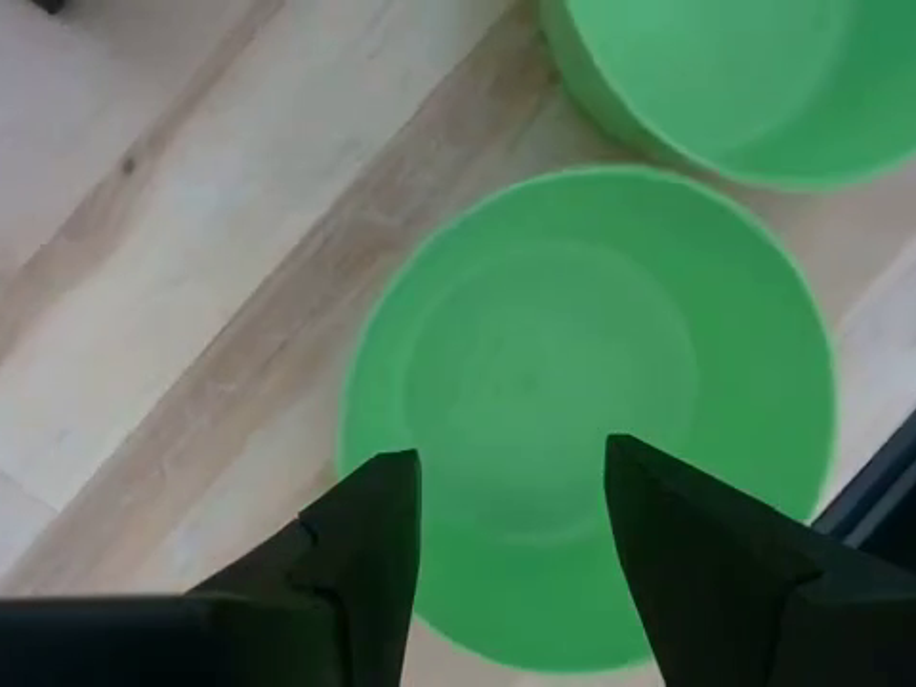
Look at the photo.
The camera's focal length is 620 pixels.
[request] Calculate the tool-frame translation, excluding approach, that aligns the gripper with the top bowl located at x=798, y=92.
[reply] Right: 101 millimeters / up: 66 millimeters
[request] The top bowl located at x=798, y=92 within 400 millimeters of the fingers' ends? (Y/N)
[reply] Y
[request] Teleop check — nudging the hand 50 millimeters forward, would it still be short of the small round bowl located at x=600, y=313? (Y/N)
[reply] Y
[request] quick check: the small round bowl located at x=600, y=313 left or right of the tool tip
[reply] Right
